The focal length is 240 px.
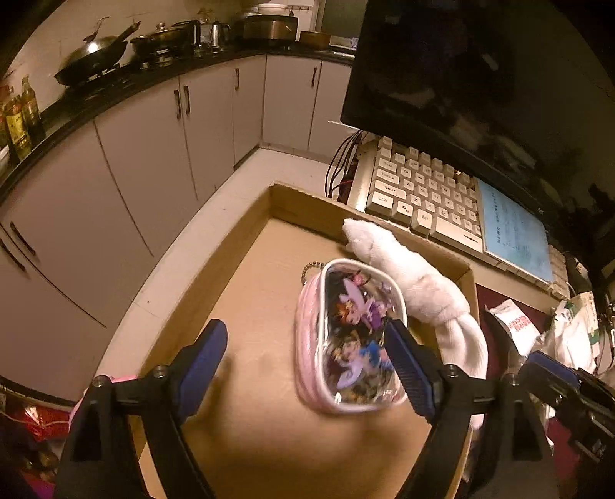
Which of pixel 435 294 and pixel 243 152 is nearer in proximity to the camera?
pixel 435 294

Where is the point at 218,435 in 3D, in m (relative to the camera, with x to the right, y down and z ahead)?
(-0.056, 0.114, 0.112)

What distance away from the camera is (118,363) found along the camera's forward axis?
67.8 centimetres

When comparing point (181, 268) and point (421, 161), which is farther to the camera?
point (181, 268)

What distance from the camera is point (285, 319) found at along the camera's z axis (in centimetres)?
16.7

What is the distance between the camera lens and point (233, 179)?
1371 mm

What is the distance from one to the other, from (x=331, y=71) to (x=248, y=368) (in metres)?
1.48

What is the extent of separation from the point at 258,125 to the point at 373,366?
1658 mm

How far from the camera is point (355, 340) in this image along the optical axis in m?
0.13

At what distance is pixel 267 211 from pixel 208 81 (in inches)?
39.47

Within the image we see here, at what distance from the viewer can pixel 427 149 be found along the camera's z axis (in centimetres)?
26.4

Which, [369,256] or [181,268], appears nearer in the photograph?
[369,256]

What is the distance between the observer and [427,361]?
0.254 ft

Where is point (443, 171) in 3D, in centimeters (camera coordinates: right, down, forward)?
(18.5, -11.7, 26.5)

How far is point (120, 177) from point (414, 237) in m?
0.85

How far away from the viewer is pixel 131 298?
817 millimetres

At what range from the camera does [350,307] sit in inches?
5.61

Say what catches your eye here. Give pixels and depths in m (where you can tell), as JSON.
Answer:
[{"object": "shallow cardboard box", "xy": [245, 237], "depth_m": 0.187}, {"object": "dark monitor", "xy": [480, 76]}, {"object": "rolled white towel", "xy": [415, 285], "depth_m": 0.165}, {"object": "pink pouch", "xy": [349, 338], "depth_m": 0.132}]
